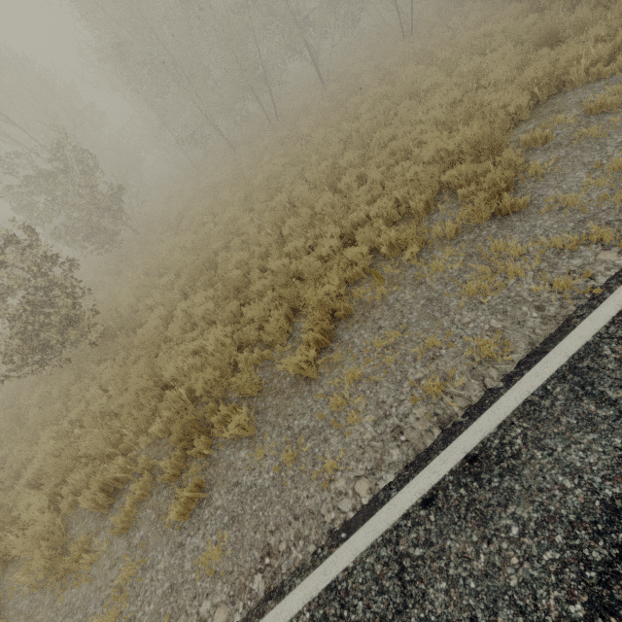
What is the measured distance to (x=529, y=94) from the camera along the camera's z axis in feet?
21.4

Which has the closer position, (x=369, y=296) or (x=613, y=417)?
(x=613, y=417)

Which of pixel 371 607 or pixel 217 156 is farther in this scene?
pixel 217 156

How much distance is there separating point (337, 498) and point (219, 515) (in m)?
1.73

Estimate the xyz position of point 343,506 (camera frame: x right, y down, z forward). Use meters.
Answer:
(0.35, 2.12, 3.37)

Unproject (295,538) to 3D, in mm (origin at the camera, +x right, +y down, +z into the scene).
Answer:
(-165, 2499, 3410)

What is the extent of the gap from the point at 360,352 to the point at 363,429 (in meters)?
1.18

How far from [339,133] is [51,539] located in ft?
40.4

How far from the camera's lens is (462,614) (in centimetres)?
232

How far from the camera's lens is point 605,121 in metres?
5.29

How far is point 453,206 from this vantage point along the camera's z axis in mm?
5836

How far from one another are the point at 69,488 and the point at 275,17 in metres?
27.5

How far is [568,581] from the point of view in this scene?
2.17 meters

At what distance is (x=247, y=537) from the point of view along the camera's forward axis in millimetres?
3699

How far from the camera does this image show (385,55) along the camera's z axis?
15.6 metres

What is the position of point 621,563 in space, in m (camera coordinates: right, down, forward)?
(2.11, 1.71, 2.11)

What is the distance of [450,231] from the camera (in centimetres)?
525

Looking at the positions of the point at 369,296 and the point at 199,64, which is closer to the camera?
the point at 369,296

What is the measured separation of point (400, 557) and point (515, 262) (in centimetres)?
387

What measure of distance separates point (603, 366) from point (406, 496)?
7.28ft

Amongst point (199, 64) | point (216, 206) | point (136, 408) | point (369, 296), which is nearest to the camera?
point (369, 296)

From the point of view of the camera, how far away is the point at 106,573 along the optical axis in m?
4.34

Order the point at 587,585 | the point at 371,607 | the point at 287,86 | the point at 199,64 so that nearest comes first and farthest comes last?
the point at 587,585 → the point at 371,607 → the point at 199,64 → the point at 287,86
